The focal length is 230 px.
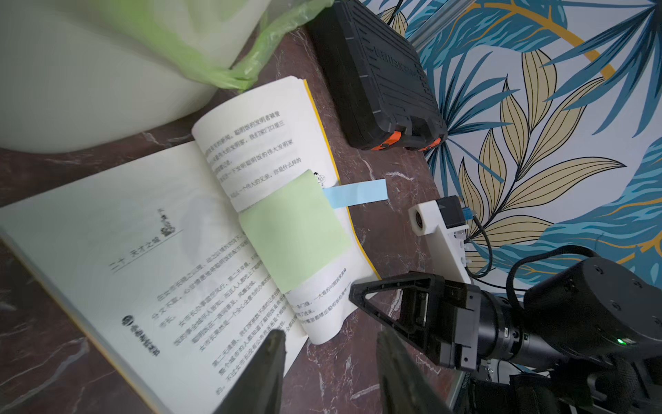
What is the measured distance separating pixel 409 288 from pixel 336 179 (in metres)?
0.126

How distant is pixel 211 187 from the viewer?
0.709 ft

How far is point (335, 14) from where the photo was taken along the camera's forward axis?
388 millimetres

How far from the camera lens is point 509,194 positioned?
609 millimetres

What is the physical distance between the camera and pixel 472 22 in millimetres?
608

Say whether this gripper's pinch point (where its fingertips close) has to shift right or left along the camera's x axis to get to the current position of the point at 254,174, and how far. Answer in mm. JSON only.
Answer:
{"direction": "left", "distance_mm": 62}

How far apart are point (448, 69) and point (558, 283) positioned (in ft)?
2.139

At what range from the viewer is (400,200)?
0.494 meters

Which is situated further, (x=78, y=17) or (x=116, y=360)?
(x=116, y=360)

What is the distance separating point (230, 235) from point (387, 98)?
33.8 cm

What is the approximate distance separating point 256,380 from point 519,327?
25.2cm

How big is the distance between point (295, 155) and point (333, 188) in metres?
0.043

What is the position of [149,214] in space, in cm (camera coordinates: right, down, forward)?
(-13.8, 0.6, 17.7)

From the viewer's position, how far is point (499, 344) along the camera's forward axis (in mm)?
209

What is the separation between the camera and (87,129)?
5.90 inches

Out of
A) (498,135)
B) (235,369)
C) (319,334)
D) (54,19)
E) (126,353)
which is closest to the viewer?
(54,19)

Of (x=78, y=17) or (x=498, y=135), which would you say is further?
(x=498, y=135)

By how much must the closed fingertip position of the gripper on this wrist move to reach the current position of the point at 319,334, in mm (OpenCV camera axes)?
(-10, 65, 127)

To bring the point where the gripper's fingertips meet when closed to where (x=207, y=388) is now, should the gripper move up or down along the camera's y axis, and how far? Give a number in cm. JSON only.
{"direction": "down", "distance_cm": 7.5}

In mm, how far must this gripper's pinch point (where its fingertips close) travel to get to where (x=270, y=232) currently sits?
118

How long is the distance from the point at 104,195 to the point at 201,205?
6.2 cm

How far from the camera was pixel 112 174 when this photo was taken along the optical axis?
6.69 inches

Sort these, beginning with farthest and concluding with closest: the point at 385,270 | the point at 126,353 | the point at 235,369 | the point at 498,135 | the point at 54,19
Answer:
1. the point at 498,135
2. the point at 385,270
3. the point at 235,369
4. the point at 126,353
5. the point at 54,19

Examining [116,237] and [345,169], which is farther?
[345,169]

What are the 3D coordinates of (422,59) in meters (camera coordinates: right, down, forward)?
(0.282, -0.417, 0.703)

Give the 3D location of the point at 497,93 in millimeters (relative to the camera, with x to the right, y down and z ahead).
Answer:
(431, -270, 594)

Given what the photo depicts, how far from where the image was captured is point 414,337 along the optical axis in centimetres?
21.5
